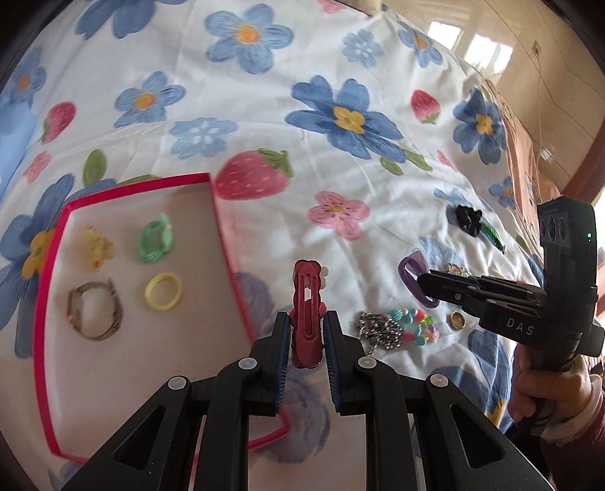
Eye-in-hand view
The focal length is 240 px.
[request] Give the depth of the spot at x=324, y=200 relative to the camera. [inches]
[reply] I'd say 11.9 inches.
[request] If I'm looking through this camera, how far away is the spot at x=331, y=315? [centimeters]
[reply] Its depth is about 11.3 centimeters.
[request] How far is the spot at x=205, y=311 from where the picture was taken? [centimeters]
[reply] Approximately 18.5 centimeters.
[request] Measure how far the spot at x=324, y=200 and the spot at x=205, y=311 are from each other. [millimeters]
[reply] Somewhere around 199 millimeters.
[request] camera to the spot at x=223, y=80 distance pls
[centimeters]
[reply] 35.8 centimeters.
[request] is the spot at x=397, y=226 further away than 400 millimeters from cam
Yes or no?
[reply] No
